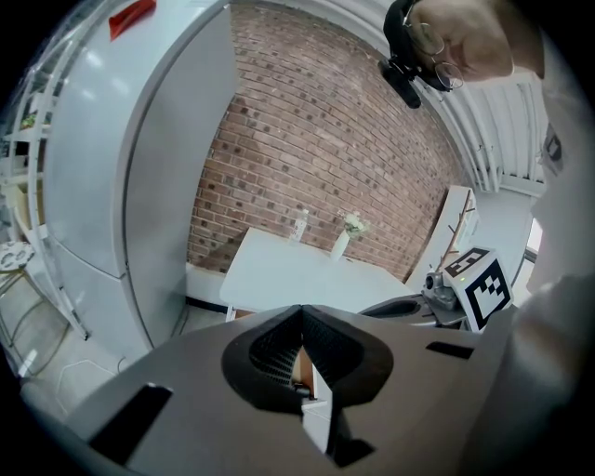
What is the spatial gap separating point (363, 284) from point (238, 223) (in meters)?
0.79

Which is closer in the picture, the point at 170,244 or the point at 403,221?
the point at 170,244

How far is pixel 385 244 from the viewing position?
45.67 inches

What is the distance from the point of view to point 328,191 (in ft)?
2.87

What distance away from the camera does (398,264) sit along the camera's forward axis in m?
1.31

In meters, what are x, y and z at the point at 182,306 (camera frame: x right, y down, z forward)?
(-0.843, 0.499, 0.781)

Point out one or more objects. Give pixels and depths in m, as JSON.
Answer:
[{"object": "brick wall", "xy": [316, 139], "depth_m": 0.743}]

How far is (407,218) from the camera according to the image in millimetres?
1131

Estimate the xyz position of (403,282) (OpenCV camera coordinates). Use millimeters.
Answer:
(1247, 545, 1442)

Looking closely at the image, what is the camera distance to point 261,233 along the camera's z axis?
2.650 feet

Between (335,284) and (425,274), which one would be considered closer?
(335,284)

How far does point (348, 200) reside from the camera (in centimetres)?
92.5

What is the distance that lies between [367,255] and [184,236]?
4.329 feet

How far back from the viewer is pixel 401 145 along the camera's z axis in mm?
872

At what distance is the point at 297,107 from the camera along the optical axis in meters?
0.65

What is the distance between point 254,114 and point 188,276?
109.2 centimetres

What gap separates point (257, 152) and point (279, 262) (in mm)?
607

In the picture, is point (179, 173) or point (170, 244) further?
point (170, 244)
